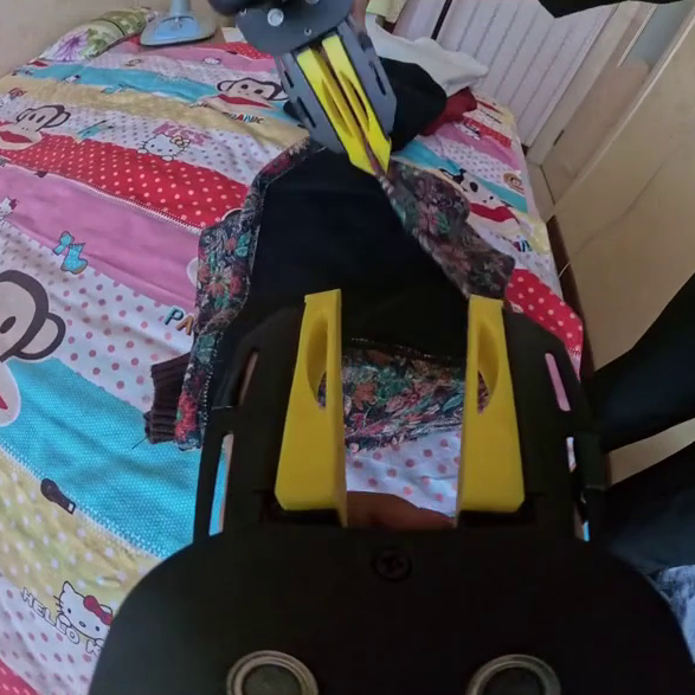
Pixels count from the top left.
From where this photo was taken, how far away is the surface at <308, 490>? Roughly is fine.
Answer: The depth is 70 mm.
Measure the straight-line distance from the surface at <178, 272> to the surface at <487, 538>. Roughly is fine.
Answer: Roughly 399 mm.
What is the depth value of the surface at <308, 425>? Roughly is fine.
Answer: The depth is 82 mm.
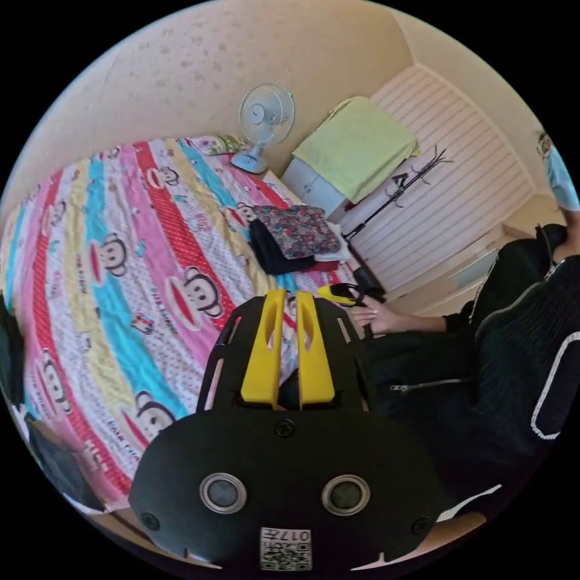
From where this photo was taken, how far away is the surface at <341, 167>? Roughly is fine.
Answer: The depth is 1445 mm.
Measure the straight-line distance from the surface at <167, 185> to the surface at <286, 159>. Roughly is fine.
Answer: Roughly 1575 mm.
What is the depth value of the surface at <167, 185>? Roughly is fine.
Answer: The depth is 596 mm.
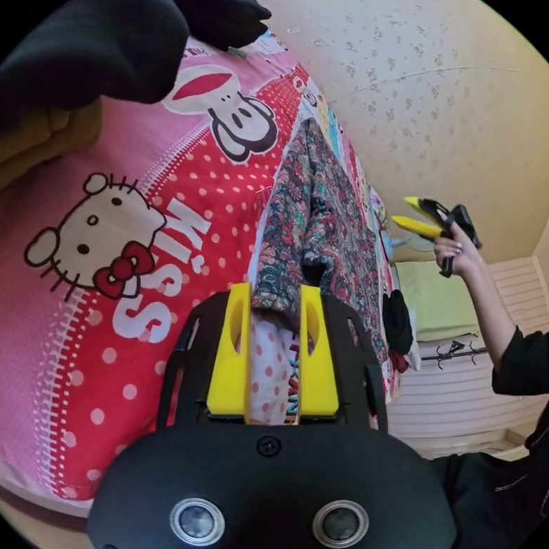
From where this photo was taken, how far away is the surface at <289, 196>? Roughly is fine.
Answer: The depth is 250 mm.
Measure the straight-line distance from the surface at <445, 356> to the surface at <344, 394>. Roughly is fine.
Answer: Roughly 2586 mm.
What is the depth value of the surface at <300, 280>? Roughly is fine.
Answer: The depth is 215 mm.
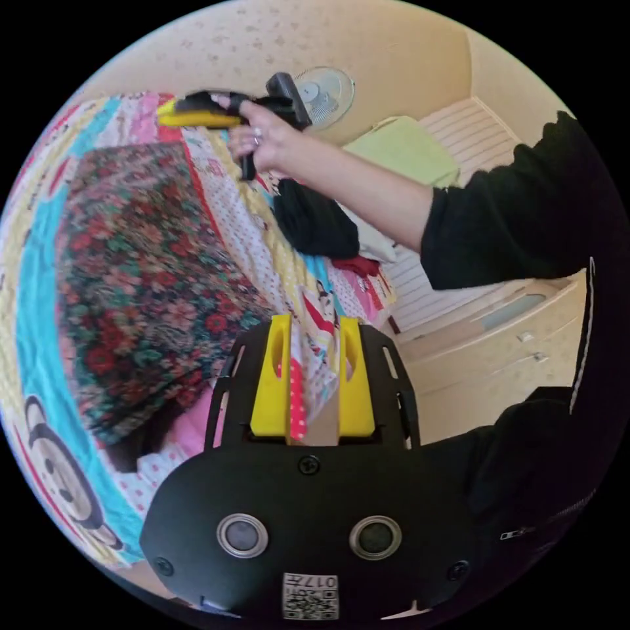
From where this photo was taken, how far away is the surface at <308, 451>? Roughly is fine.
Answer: The depth is 50 mm.
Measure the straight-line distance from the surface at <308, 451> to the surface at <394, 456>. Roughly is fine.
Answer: Roughly 28 mm.
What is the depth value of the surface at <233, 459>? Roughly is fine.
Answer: The depth is 45 mm.
